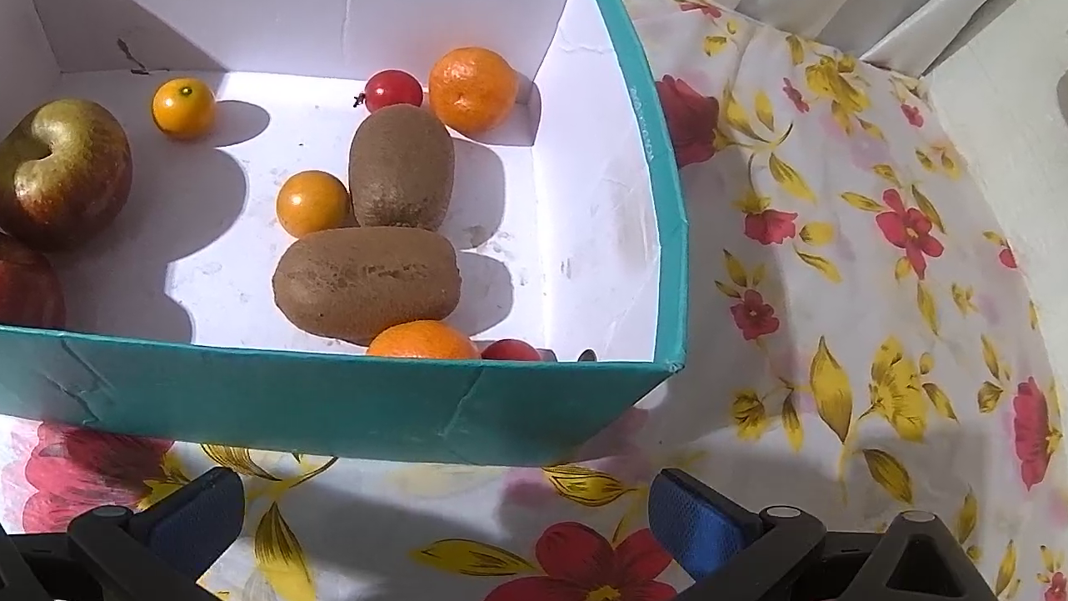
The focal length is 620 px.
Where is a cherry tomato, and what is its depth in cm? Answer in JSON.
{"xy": [395, 88], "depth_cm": 29.6}
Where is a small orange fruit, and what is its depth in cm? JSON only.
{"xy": [182, 108], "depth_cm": 26.8}
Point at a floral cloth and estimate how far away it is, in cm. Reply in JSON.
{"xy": [877, 296], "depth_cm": 32.7}
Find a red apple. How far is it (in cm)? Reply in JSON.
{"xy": [2, 280], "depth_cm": 18.8}
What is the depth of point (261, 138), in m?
0.297
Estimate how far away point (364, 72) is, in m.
0.316
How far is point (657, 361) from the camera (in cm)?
16.4
